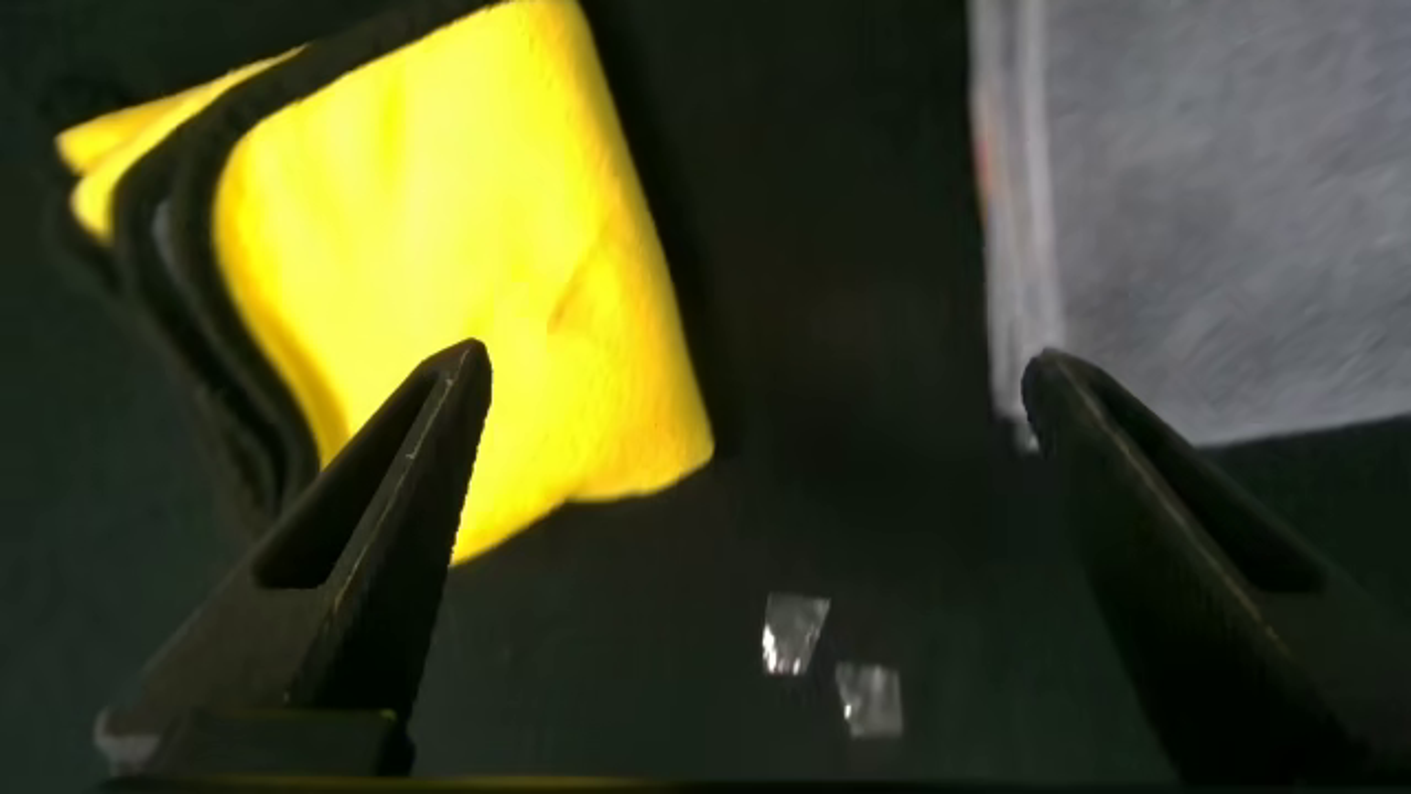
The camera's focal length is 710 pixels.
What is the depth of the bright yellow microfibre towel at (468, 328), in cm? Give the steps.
Real size: about 12.3 cm
Edge pixels: (372, 60), (536, 517)
Apparent size = sqrt((536 - 372)^2 + (517 - 60)^2) = 486 px
Depth = focal length * real size / apparent size = 710 * 12.3 / 486 = 18.0 cm
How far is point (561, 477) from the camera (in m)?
0.190
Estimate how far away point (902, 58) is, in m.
0.200
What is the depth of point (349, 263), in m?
0.185
